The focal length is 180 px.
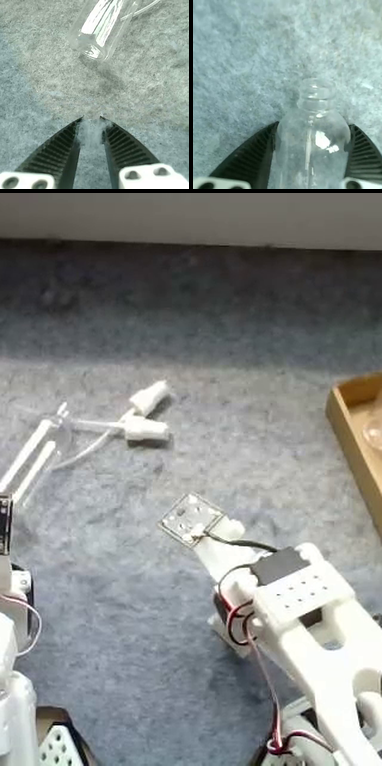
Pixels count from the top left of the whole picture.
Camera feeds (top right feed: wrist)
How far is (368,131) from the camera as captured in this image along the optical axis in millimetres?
119

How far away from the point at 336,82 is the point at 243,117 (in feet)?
0.21

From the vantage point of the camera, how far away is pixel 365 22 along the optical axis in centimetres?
9.7

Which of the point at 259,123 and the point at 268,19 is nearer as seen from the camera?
the point at 268,19

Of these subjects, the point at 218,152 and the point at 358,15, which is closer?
the point at 358,15

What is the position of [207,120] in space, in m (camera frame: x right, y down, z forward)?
(-0.054, 0.018, 0.123)

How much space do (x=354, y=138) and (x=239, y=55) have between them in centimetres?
8.3

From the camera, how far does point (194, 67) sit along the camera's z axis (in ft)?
0.36

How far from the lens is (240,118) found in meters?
0.12

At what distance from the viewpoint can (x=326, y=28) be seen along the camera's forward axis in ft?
0.32

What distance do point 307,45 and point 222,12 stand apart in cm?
4.9

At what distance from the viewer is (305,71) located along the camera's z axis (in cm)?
10.8

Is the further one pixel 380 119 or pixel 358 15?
pixel 380 119

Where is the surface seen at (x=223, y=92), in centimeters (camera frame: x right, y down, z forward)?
(-4.1, -0.2, 11.5)

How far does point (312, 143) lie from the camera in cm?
10.5

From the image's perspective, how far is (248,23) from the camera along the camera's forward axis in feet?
0.33

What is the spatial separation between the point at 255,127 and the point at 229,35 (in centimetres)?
6.0

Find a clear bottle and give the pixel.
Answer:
[310,130]
